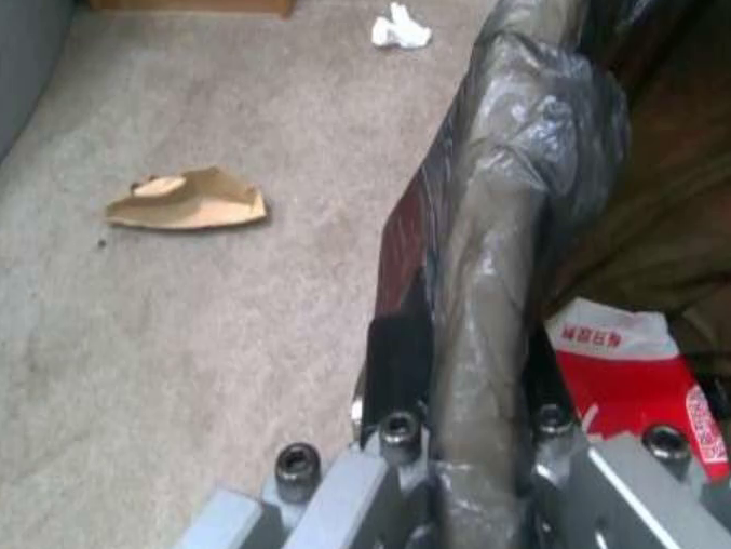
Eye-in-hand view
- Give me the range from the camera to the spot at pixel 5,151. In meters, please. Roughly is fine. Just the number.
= 0.90
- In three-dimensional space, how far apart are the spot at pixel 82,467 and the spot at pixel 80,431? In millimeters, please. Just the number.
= 37
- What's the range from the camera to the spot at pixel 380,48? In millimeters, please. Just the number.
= 975
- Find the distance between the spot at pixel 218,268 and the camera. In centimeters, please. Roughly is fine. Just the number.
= 74
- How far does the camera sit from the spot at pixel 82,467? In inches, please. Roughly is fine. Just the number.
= 24
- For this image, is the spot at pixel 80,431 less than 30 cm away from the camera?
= No.
